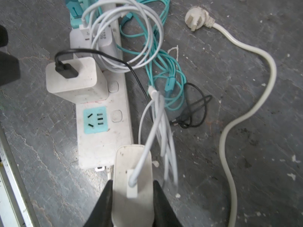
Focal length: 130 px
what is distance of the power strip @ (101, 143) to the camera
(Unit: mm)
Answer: About 168 mm from the camera.
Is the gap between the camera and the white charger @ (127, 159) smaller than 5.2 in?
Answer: Yes.
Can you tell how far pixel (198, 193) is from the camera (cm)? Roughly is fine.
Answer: 20 cm, roughly.
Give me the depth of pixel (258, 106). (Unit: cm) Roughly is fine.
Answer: Roughly 23 cm.
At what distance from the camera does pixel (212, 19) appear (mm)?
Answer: Roughly 239 mm.
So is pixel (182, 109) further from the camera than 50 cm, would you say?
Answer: No.
